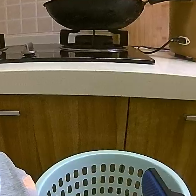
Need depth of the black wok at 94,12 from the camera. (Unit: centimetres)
Approx. 54.6cm
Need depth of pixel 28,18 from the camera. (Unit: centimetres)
Approx. 92.1cm
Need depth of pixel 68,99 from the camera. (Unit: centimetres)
Approx. 43.7cm
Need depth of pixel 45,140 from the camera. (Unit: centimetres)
Approx. 47.1cm
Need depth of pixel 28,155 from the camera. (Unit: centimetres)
Approx. 48.6cm
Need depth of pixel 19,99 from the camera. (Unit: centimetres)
Approx. 43.5cm
